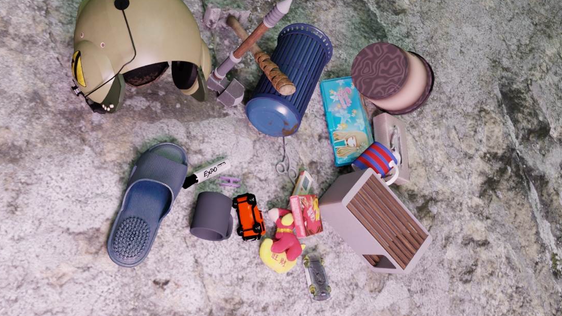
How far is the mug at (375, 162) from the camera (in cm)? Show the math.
Edge pixels: (361, 153), (396, 177)
Physical size parallel to the image plane ~ 9.8 cm
Size in the image = sqrt((396 - 361)**2 + (177 - 153)**2) = 42 px
Focal length ~ 470 px
Distance from the camera = focal length * physical size / size in the image = 470 * 9.8 / 42 = 109.7 cm
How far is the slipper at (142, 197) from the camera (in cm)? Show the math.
Edge pixels: (171, 142), (122, 266)
Physical size parallel to the image plane ~ 24.3 cm
Size in the image = sqrt((171 - 122)**2 + (266 - 142)**2) = 133 px
Distance from the camera = focal length * physical size / size in the image = 470 * 24.3 / 133 = 85.9 cm
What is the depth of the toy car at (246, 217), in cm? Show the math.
Edge pixels: (244, 193), (253, 240)
Physical size parallel to the image plane ~ 9.9 cm
Size in the image = sqrt((253 - 244)**2 + (240 - 193)**2) = 48 px
Distance from the camera = focal length * physical size / size in the image = 470 * 9.9 / 48 = 96.9 cm
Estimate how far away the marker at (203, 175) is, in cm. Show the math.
Edge pixels: (183, 184), (230, 162)
Physical size parallel to the image plane ~ 10.7 cm
Size in the image = sqrt((230 - 183)**2 + (184 - 162)**2) = 52 px
Distance from the camera = focal length * physical size / size in the image = 470 * 10.7 / 52 = 96.7 cm
